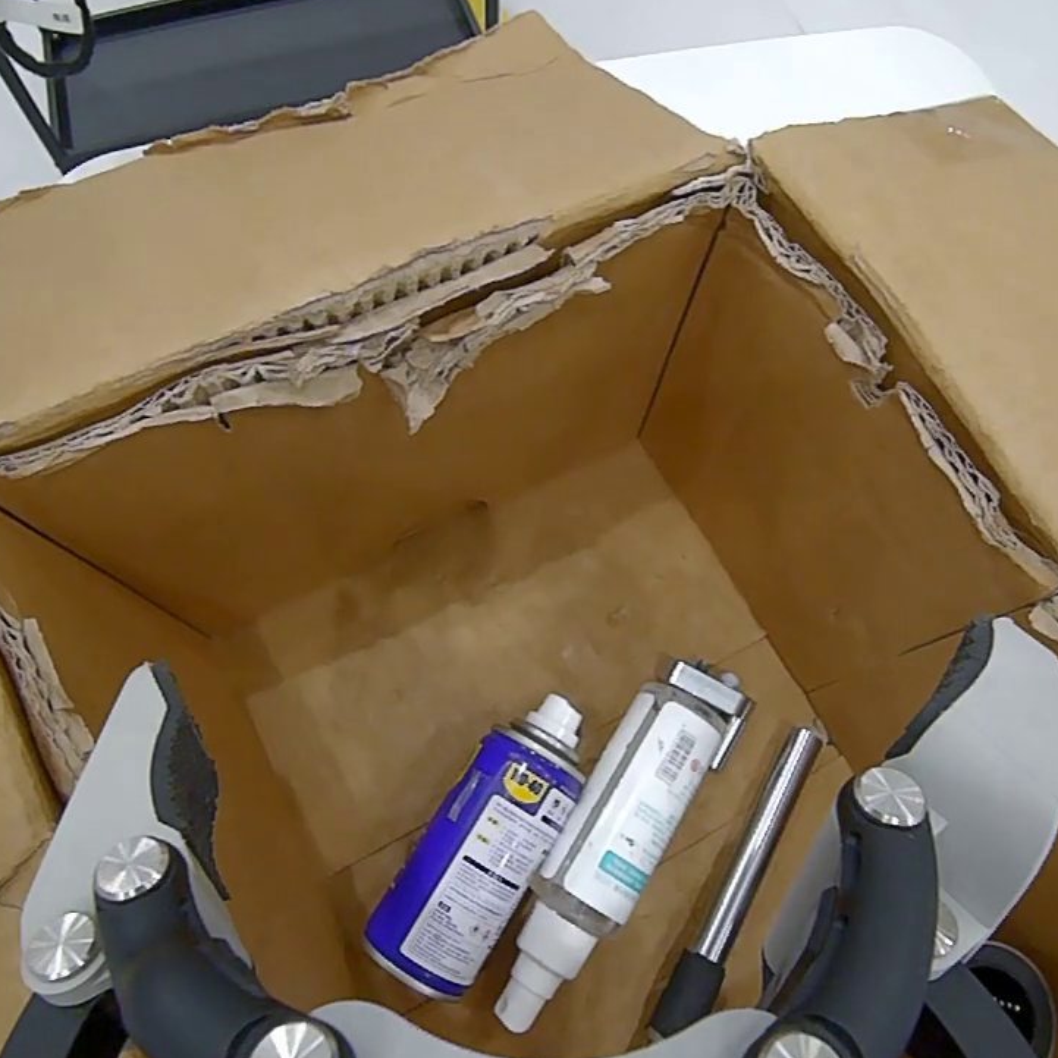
To grasp the blue spray can at 479,859, the gripper must open about 4.2 centimetres.
Looking at the black handle at 759,843 and the box at 791,432, what sits nearer the lens is the box.
At its longest, the blue spray can at 479,859 measures roughly 11.2 centimetres.
